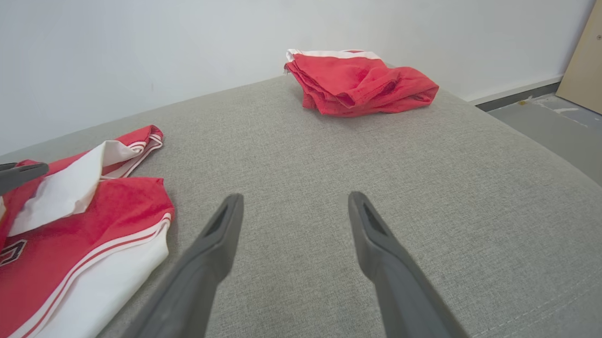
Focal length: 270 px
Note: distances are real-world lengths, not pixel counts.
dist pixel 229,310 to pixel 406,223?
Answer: 5.9 inches
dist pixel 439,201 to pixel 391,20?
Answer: 23.7 inches
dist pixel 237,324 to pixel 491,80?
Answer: 39.8 inches
